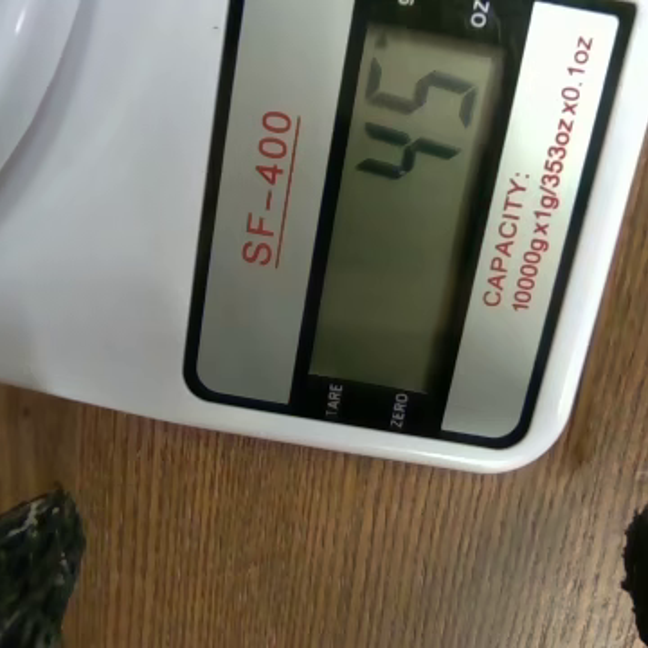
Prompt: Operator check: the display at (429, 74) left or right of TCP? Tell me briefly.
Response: My answer: right.

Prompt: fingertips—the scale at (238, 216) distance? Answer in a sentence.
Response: It measures 54 mm.

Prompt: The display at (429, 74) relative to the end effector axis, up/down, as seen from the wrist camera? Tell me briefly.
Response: 68 mm up.

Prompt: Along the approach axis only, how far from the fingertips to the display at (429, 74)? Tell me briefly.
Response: 20 mm more.

